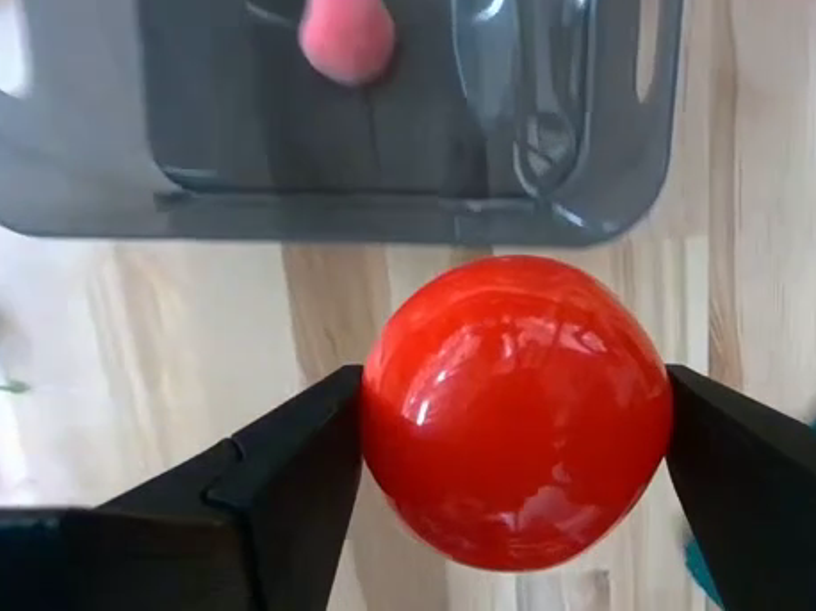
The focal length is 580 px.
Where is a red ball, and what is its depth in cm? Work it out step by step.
Pixel: (515, 399)
Edges: (404, 304), (619, 520)
Size in the image = √((619 - 404)² + (520 - 304)²) = 305 px
Physical size ≈ 5.1 cm
Distance = focal length × physical size / size in the image = 580 × 5.1 / 305 = 9.7 cm
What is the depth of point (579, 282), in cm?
9.9
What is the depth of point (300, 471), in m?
0.07
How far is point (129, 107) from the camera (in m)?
0.23
